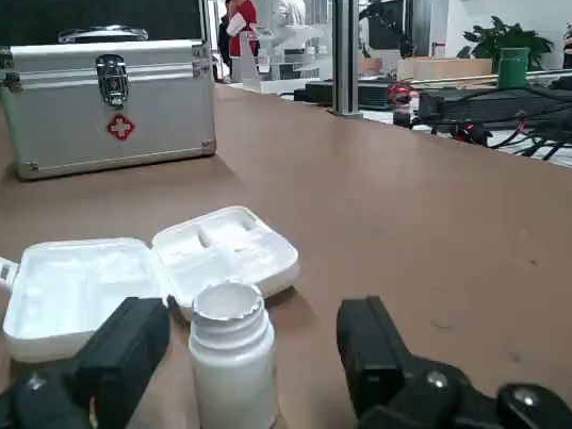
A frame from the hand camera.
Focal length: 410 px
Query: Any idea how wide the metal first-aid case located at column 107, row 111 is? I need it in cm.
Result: ~24.7 centimetres
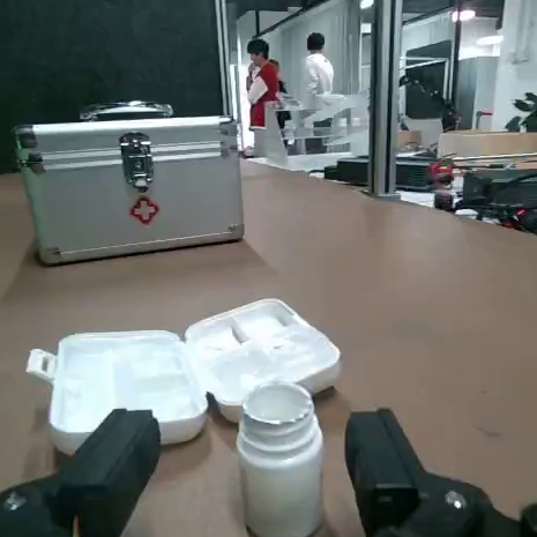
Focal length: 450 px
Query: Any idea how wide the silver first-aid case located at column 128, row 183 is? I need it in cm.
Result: ~15.3 centimetres
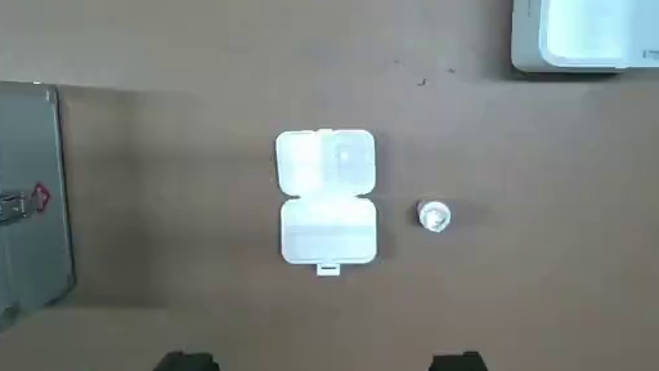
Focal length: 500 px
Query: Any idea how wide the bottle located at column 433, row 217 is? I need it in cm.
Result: ~3.8 centimetres
